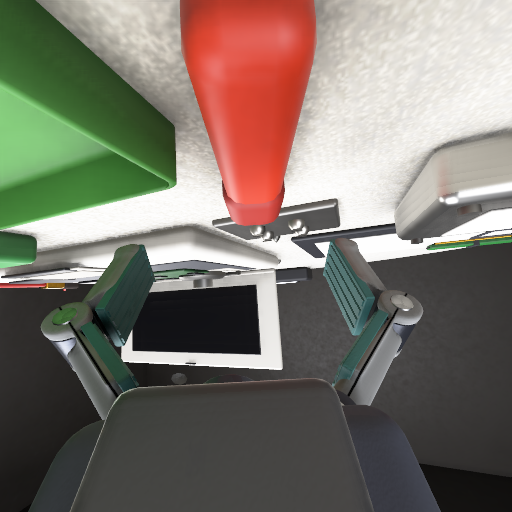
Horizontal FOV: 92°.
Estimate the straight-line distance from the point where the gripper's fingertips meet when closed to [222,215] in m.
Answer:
0.105

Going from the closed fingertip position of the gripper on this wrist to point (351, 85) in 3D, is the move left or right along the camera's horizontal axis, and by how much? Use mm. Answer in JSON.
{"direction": "right", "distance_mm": 43}

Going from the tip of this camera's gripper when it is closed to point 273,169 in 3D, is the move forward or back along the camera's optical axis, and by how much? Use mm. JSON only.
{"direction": "back", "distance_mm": 44}

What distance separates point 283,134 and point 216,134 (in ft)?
0.064

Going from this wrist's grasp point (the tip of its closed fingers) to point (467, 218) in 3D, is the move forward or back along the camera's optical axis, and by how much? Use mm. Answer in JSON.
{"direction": "forward", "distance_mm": 23}

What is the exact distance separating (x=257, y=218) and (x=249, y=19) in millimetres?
104

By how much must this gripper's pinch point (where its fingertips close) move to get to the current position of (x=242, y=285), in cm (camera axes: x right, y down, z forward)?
(-2.2, 6.7, 43.7)

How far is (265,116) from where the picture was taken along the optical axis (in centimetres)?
6.2

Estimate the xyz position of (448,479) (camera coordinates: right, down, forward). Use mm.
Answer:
(1664, 1932, 2127)

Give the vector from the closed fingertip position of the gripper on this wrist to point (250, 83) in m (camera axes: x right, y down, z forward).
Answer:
(0.008, -0.038, -0.084)

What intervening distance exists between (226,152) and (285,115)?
0.077 feet

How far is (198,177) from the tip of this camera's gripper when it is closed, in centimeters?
5.8

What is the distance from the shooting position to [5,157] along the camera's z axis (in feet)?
0.381

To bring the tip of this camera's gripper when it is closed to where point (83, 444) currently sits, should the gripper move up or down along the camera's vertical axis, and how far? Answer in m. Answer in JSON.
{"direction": "down", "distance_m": 0.034}

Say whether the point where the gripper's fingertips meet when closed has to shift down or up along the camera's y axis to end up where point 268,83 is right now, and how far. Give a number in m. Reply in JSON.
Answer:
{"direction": "up", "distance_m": 0.038}

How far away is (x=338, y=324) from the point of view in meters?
2.698

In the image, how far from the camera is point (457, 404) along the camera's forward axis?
2.277m

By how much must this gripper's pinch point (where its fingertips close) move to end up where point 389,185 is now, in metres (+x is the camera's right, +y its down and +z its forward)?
(0.109, -0.054, 0.048)

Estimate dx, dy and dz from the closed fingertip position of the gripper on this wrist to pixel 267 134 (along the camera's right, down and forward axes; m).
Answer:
(0.012, -0.036, -0.066)

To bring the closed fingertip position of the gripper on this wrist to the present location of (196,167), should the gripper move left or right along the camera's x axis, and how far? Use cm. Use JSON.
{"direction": "left", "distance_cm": 2.4}
